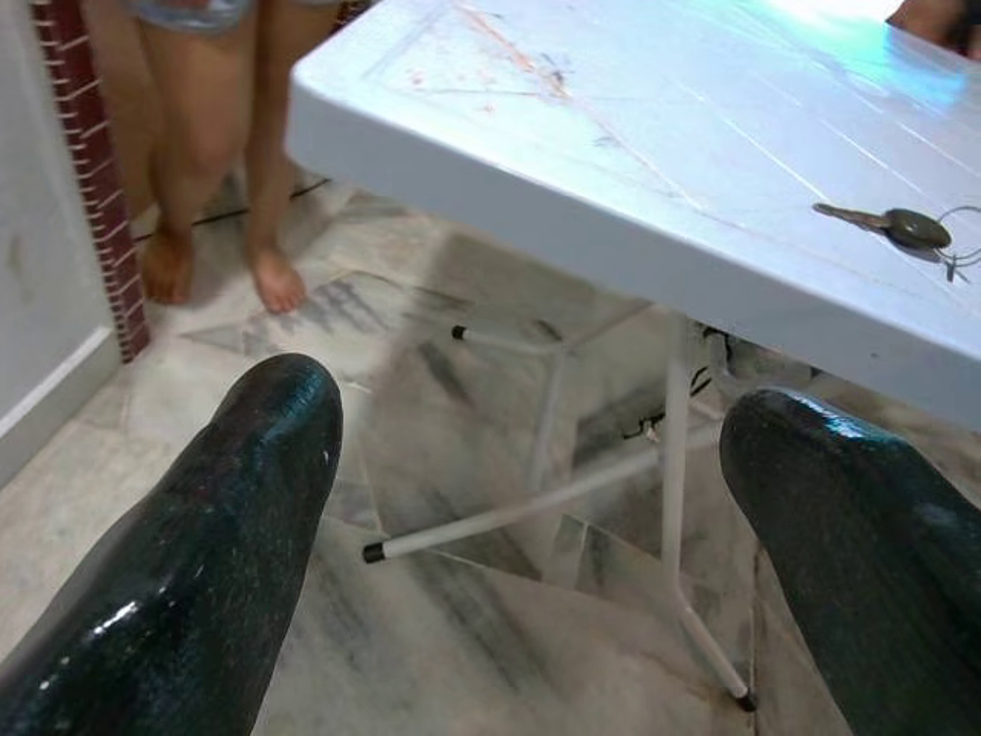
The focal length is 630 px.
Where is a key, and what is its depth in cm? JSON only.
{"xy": [914, 230], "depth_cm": 36.4}
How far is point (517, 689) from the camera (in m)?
0.837
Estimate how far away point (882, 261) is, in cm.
35.1
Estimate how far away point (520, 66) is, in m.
0.368
